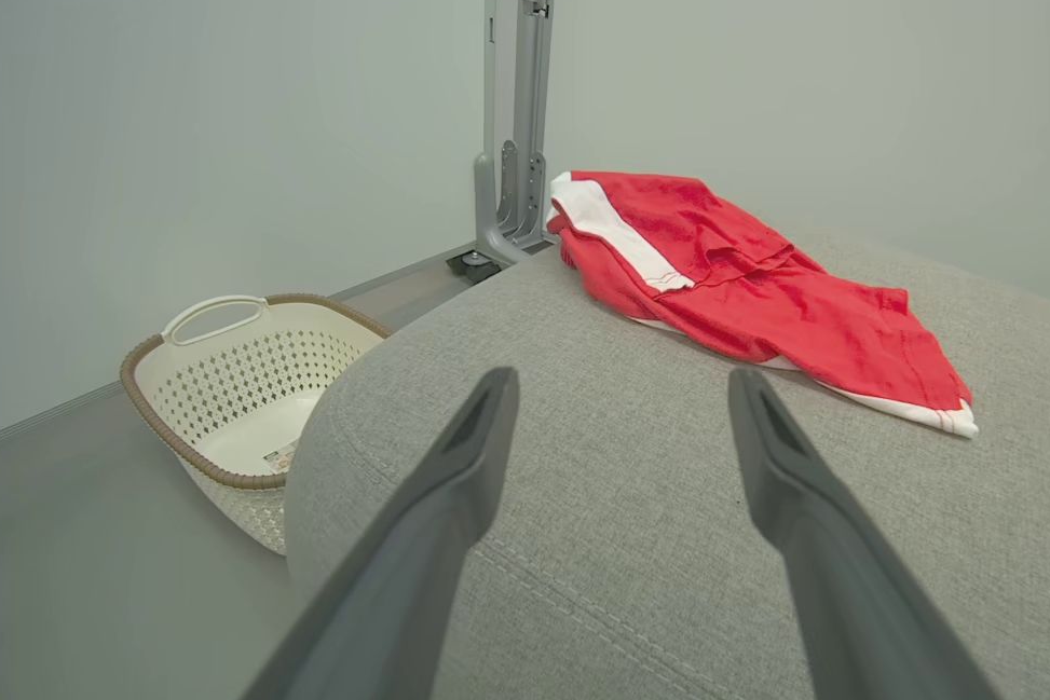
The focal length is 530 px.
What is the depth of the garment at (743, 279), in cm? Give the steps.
Physical size ~ 27.4 cm
Edges: (553, 206), (944, 357)
Size in the image = sqrt((944 - 553)**2 + (357 - 206)**2) = 419 px
Distance from the camera = focal length * physical size / size in the image = 530 * 27.4 / 419 = 34.7 cm
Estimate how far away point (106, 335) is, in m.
0.586
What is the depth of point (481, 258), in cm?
102.7
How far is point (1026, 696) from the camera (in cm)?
18.3
